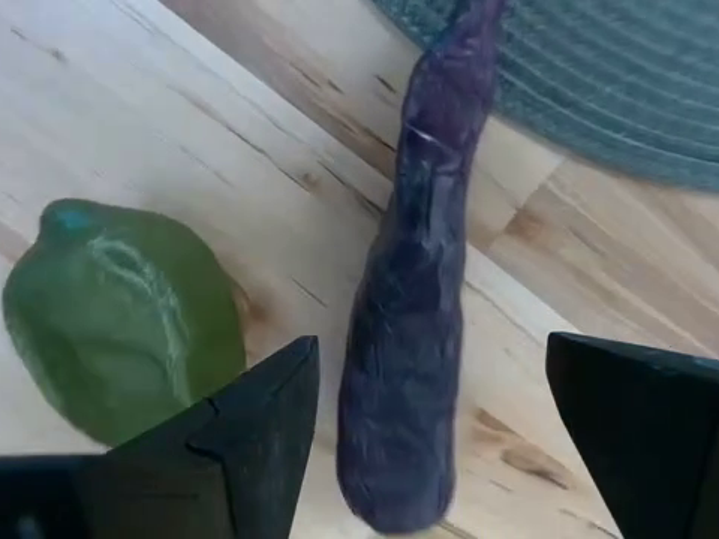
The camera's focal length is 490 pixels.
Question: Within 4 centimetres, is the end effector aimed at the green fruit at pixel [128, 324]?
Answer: no

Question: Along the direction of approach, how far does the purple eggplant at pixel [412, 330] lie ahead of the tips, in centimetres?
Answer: Approximately 2.1 centimetres.

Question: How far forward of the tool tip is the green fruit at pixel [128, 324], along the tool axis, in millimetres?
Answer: About 12 millimetres along the axis.

